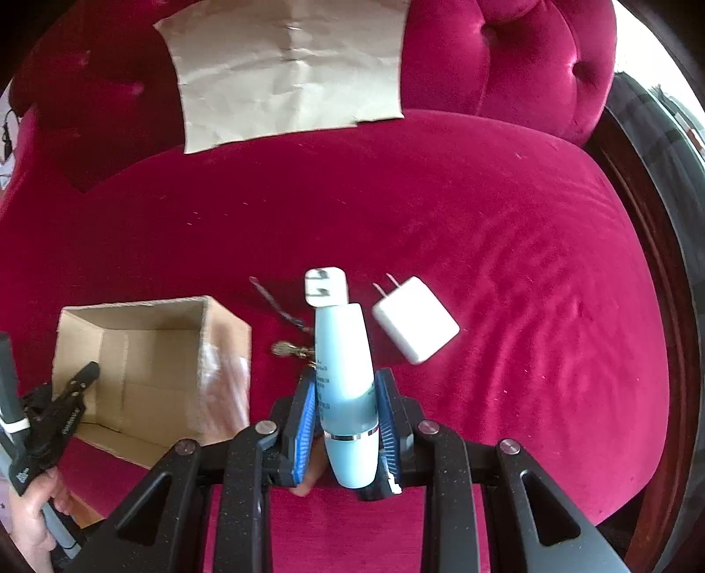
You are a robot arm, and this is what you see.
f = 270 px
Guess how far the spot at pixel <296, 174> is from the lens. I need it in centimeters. About 25.9cm from the camera.
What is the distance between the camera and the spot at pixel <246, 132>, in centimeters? Roughly 28.7cm.
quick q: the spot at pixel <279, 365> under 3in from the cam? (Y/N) N
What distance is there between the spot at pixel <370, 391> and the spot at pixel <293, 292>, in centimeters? Looks like 13.2cm.
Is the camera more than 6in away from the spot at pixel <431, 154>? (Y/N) Y
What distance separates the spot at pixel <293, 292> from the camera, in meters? I'd estimate 0.220m.
